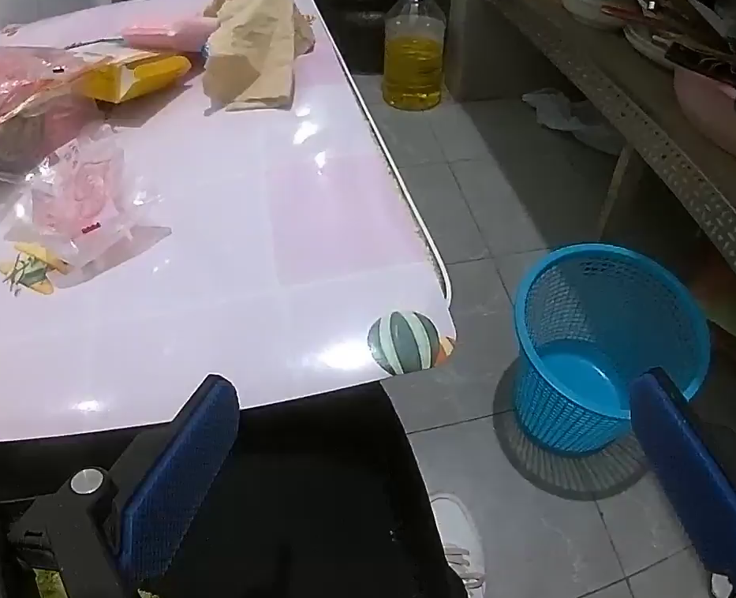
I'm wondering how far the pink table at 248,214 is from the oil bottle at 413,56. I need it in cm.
Around 101.7 centimeters.
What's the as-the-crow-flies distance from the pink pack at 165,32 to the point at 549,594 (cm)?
Around 73.5 centimeters.
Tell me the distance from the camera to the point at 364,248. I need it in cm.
Around 24.1 centimeters.
